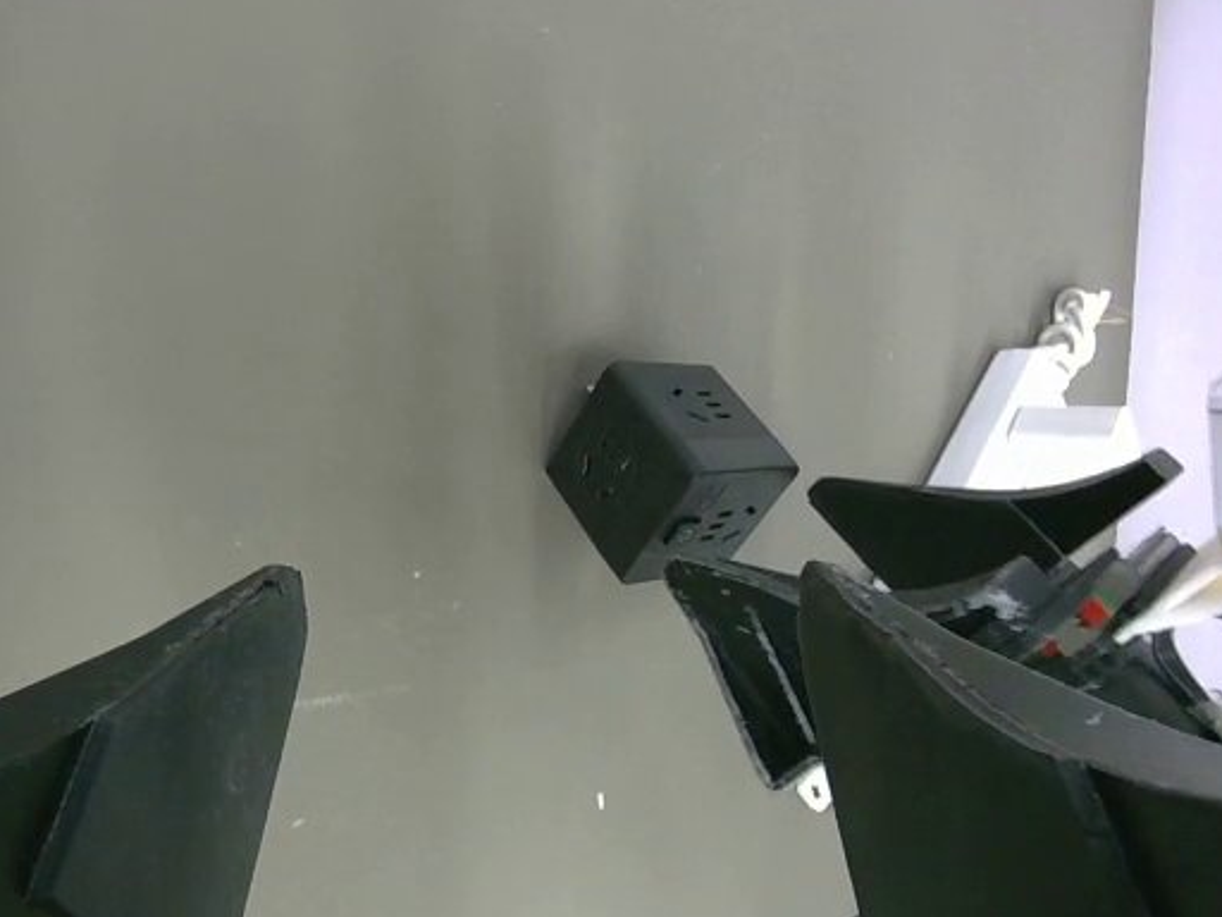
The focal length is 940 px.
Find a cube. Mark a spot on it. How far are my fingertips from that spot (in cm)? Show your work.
Where the fingertips would meet: pixel (548, 587), depth ~ 14.9 cm
Cube: pixel (664, 466), depth ~ 31.8 cm
Ahead = object depth - fingertip depth = 31.8 - 14.9 = 16.9 cm
Right of the fingertips ~ 4.1 cm
Down from the fingertips ~ -1.9 cm
Distance = sqrt(ahead**2 + right**2 + down**2) = sqrt(16.9**2 + 4.1**2 + (-1.9)**2) = 17.5 cm
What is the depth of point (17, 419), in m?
0.253
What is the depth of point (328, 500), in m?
0.313
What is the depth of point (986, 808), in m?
0.082
